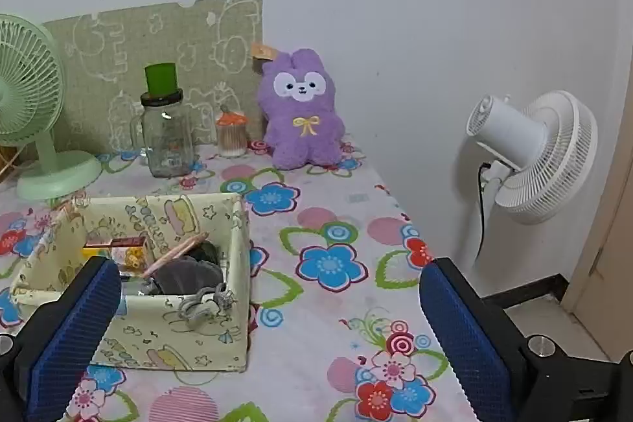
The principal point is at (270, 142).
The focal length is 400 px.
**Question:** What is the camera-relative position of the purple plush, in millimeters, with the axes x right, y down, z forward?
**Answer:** (45, -100, 668)

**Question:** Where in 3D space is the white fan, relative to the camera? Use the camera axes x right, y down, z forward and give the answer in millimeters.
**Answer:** (529, -7, 638)

